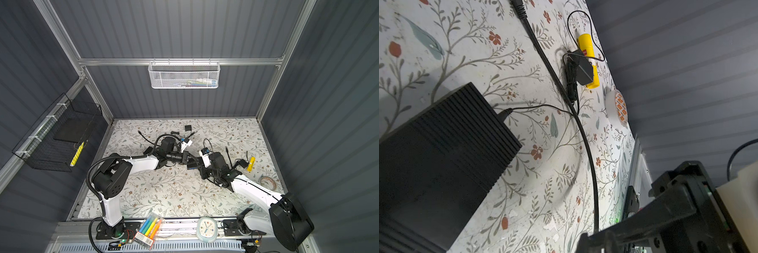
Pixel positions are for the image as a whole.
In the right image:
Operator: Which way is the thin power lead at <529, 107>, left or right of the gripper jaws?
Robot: Left, no doubt.
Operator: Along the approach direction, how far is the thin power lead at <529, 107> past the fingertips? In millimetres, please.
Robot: About 166 mm, forward only.
